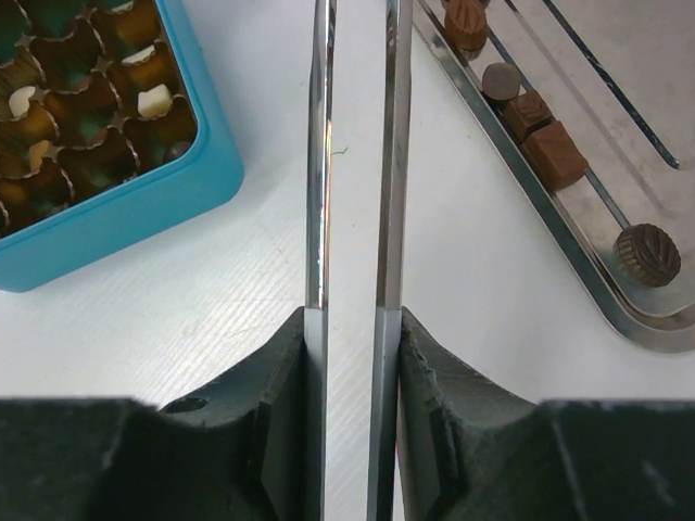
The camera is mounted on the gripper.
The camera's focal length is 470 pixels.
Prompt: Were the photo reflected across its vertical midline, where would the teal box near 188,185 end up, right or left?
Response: right

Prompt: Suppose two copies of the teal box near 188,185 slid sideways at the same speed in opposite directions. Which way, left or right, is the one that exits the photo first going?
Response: left

